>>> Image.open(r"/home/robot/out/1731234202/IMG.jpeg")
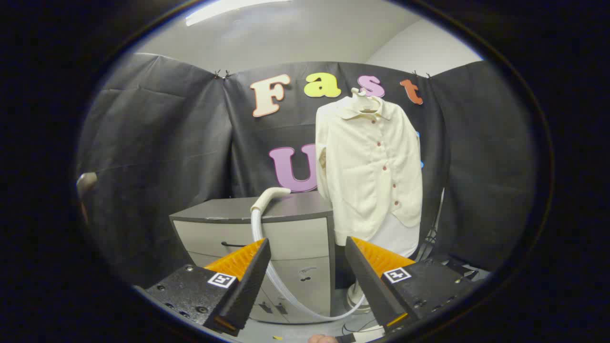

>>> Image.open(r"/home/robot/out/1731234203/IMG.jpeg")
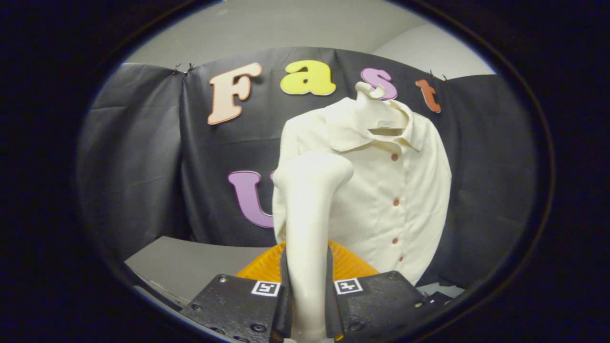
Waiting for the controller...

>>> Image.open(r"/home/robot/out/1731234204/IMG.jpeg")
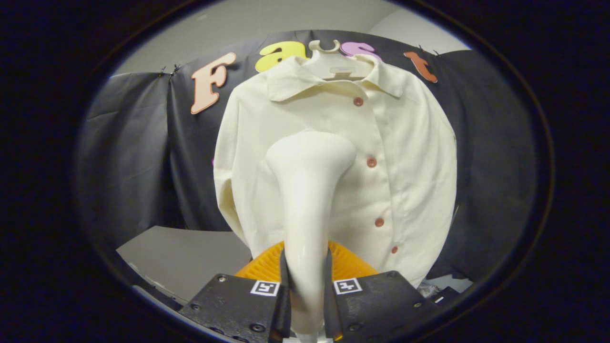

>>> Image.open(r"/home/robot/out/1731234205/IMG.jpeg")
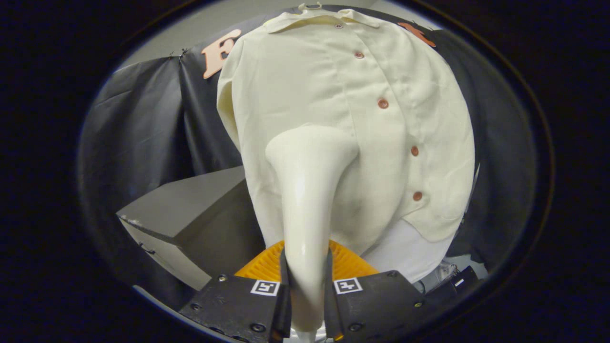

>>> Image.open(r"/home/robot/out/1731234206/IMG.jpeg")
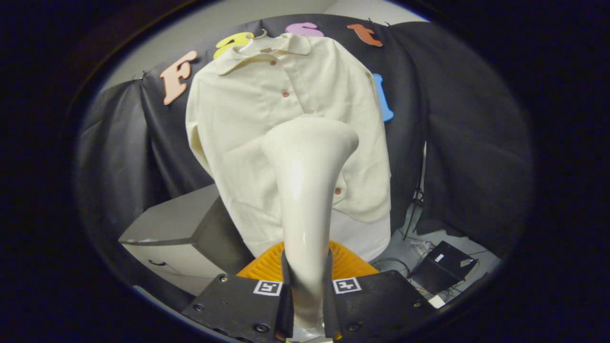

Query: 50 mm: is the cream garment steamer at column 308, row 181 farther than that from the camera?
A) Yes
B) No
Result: A
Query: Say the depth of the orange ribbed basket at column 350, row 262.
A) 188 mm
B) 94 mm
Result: B
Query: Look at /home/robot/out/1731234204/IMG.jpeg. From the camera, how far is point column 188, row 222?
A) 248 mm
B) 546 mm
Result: B
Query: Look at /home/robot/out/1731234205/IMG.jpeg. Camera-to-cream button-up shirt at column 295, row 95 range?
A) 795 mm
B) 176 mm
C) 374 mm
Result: B
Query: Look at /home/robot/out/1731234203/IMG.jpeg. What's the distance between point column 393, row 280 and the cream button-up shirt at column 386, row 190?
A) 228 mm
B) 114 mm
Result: A
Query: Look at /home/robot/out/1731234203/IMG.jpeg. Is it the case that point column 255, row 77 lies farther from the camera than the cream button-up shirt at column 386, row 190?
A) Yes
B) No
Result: A
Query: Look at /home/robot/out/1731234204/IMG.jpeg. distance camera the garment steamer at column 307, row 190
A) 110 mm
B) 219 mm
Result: A
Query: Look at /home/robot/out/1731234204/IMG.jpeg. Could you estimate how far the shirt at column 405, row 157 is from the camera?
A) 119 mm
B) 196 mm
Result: B
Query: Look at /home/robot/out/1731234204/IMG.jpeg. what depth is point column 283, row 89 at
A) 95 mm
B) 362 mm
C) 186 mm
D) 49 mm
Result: C
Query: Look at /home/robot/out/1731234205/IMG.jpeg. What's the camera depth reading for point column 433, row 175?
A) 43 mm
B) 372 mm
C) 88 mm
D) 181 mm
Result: D
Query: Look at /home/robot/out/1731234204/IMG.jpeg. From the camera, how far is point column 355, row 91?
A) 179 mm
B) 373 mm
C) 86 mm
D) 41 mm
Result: A
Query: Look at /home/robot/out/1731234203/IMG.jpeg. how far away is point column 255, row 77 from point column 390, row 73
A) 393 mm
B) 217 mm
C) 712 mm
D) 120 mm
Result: C
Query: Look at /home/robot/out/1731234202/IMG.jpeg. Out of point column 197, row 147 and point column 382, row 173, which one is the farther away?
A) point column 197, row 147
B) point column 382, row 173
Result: A
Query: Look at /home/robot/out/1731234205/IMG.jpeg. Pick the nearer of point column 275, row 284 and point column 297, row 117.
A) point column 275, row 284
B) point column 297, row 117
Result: A
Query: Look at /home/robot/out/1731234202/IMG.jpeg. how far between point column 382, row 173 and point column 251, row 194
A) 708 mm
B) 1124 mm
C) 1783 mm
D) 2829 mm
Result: A
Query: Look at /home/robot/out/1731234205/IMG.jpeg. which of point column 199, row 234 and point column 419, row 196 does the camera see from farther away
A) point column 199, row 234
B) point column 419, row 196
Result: B
